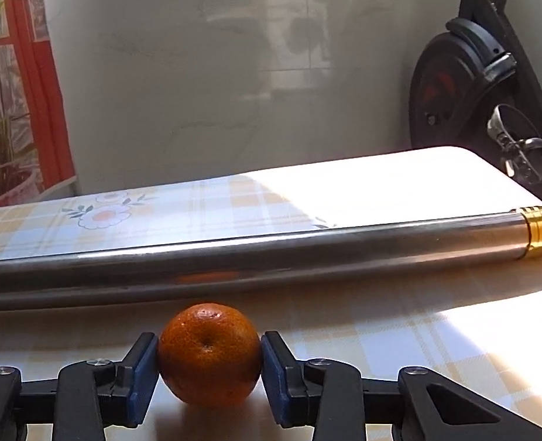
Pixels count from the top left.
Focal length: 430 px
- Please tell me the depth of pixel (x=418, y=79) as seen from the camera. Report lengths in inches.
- 46.7 inches
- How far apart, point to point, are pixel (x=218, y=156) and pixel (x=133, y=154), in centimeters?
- 26.2 centimeters
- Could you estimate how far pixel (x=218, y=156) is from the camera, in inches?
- 53.4 inches
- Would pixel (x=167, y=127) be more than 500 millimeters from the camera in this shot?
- yes
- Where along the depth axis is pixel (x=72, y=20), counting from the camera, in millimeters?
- 1053 millimeters
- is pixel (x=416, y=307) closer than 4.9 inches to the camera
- no
